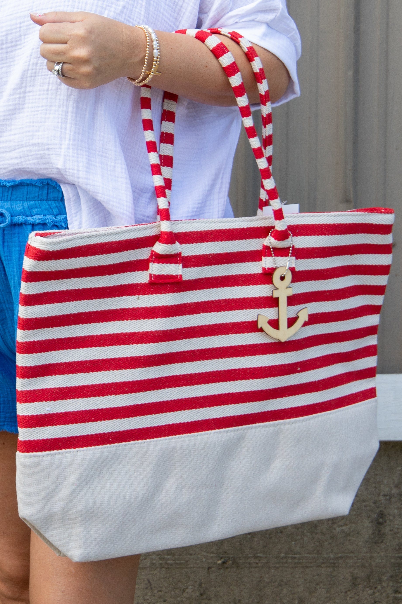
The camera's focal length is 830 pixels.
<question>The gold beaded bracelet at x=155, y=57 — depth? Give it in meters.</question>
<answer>1.019 meters</answer>
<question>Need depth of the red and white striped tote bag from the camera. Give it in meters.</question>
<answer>1.068 meters</answer>
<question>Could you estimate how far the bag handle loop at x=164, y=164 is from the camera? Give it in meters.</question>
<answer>1.083 meters</answer>
